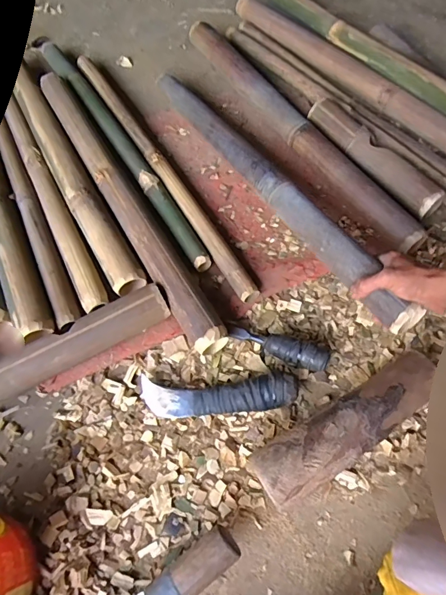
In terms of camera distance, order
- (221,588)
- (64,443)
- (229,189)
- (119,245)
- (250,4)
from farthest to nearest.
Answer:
(250,4)
(229,189)
(119,245)
(64,443)
(221,588)

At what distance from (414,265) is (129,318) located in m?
0.37

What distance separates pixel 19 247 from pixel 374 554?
2.074ft

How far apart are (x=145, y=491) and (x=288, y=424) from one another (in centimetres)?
20.4

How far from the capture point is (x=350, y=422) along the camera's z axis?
0.48 metres

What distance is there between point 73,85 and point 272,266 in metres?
0.54

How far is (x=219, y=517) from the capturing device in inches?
19.84

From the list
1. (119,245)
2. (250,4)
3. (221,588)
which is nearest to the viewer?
(221,588)

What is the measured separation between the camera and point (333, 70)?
79.5 cm

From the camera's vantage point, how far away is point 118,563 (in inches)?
19.10

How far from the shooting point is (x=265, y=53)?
83.8 centimetres

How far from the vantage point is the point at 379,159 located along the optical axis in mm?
665

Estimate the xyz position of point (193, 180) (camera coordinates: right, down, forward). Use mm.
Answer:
(-53, -208, 728)

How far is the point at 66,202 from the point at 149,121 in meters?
0.26

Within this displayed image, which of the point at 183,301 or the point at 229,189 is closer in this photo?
the point at 183,301

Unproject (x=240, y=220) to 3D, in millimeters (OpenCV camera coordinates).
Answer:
(30, -130, 683)

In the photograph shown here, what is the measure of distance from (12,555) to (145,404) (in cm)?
21.6

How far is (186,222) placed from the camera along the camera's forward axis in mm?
648

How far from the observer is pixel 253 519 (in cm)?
50.3

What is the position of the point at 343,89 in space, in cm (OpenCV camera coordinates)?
(23.1, -39.9, 78.1)

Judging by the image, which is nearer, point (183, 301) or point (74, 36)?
point (183, 301)

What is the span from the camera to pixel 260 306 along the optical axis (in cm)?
61.7

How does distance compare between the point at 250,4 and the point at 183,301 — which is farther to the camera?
the point at 250,4
